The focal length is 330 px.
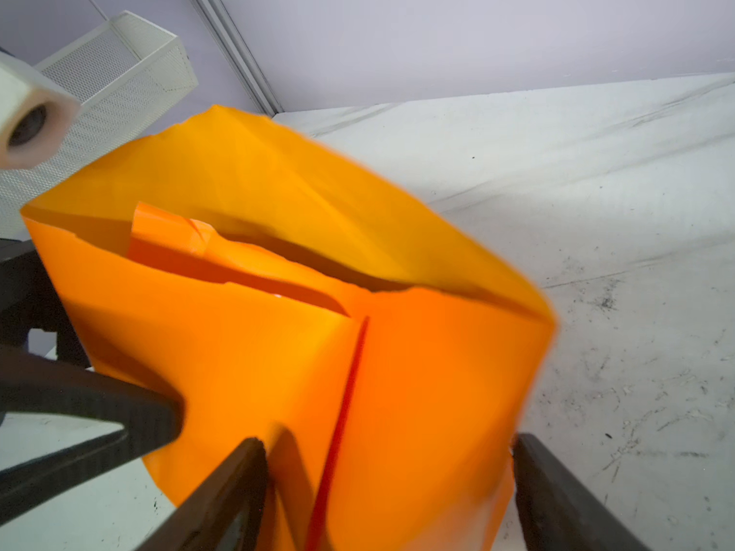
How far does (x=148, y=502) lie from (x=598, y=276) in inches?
14.96

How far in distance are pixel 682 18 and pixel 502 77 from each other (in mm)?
172

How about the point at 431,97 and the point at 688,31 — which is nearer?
the point at 688,31

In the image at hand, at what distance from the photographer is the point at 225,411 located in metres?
0.110

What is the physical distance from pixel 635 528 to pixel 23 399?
0.808ft

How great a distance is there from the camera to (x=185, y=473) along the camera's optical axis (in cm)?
12.3

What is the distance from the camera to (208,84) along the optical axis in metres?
0.602

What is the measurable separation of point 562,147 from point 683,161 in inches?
3.71

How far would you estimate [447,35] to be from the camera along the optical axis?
407mm

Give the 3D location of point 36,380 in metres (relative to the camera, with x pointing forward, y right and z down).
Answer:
(0.100, -0.094, 0.028)

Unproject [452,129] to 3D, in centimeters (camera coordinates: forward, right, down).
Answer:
(39.8, 10.7, -17.1)

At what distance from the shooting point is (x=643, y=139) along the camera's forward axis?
27.6cm

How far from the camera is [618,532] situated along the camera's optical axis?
5.9cm

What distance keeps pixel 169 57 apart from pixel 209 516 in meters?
0.512

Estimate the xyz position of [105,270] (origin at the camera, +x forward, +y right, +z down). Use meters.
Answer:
(0.115, -0.087, -0.002)

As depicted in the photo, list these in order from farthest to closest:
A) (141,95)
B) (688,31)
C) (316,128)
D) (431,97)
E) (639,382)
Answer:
(316,128), (431,97), (141,95), (688,31), (639,382)

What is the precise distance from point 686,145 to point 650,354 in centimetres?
18.7

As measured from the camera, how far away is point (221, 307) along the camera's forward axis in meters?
0.107

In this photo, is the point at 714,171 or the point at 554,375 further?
the point at 714,171

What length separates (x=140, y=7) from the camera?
508 millimetres

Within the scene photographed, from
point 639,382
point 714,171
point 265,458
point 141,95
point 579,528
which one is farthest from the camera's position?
point 141,95

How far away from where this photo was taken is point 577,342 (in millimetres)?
210
